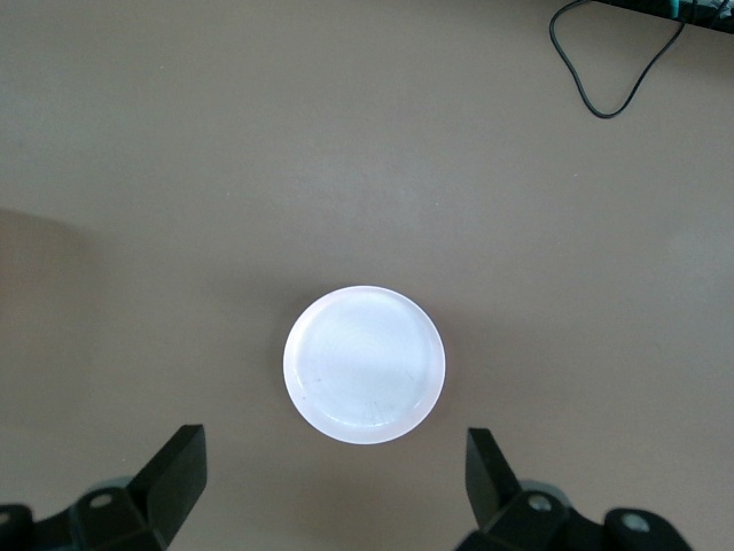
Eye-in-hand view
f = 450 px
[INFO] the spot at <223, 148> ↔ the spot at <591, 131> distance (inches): 16.4
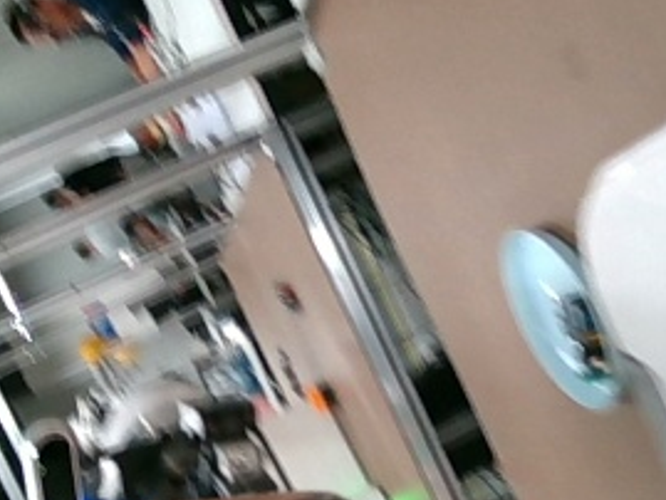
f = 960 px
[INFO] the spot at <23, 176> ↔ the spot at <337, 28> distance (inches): 19.1
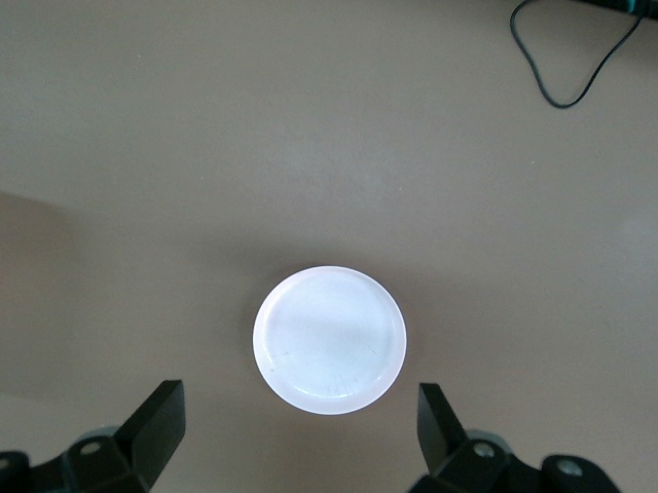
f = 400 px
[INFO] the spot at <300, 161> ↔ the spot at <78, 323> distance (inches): 13.8
